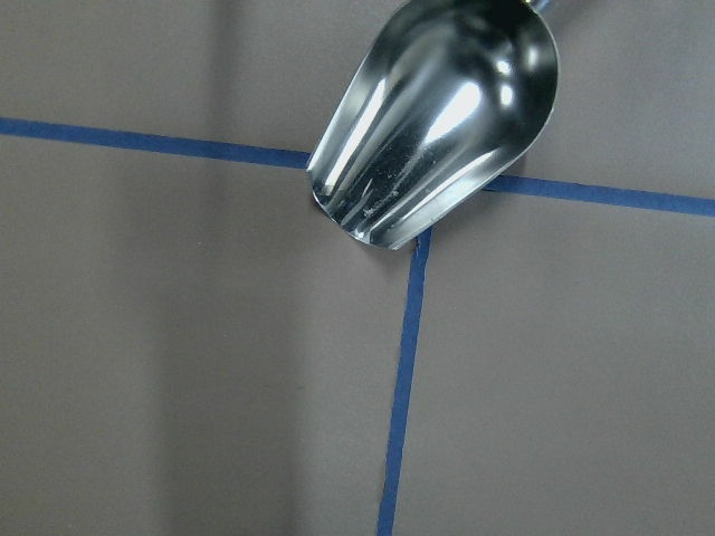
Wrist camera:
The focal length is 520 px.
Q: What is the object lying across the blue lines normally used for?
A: Scooping up loose items like ice or grain
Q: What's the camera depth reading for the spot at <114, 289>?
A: 315mm
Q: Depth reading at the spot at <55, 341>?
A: 319mm
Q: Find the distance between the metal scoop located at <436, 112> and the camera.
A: 283mm
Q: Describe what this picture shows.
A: A shiny metal scoop lies on a plain grey surface marked with blue lines that meet in a T shape.
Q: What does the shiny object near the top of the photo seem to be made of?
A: Shiny metal
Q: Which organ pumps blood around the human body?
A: The heart
